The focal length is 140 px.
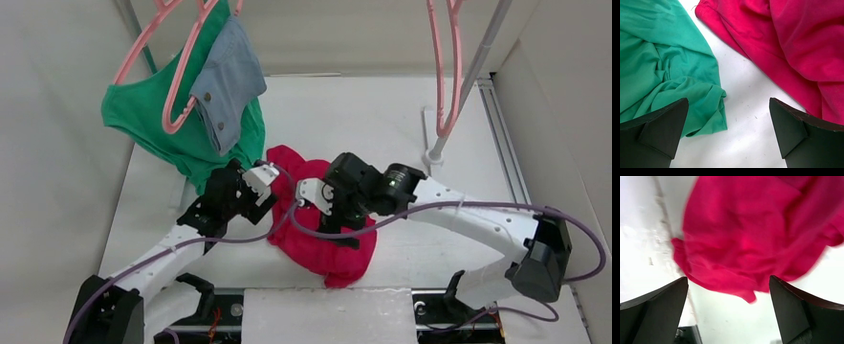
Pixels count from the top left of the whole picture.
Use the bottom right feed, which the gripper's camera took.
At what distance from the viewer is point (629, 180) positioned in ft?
0.75

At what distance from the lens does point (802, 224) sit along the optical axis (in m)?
0.22

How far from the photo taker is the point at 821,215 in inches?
8.30

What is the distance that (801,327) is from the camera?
0.08 metres

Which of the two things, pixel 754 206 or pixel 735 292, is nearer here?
pixel 754 206

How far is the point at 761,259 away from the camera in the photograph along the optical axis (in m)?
0.24

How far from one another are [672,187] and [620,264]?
0.18 metres

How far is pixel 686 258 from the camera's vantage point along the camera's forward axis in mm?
258

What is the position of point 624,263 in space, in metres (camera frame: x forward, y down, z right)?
(0.279, 0.007, -0.213)

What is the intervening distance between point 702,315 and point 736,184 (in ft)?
0.92

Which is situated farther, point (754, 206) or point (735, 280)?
point (735, 280)

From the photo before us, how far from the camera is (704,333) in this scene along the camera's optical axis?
0.35 meters

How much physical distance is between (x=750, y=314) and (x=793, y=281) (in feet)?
0.41

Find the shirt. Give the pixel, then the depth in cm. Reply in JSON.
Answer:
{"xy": [761, 234], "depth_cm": 22.5}

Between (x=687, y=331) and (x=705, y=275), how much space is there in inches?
7.48

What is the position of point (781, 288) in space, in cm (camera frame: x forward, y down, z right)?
(10.9, 2.3, 3.9)

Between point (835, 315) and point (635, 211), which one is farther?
point (635, 211)

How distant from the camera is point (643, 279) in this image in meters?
0.29
